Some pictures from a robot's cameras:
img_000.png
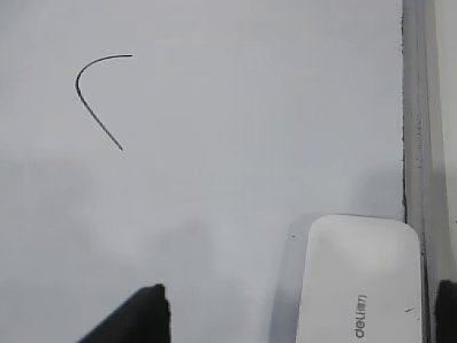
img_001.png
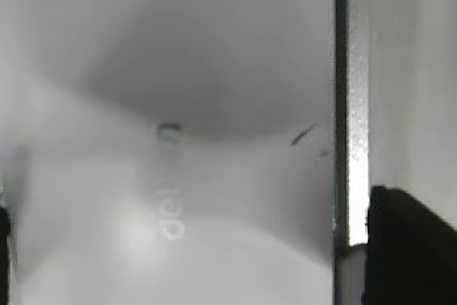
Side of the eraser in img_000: right.
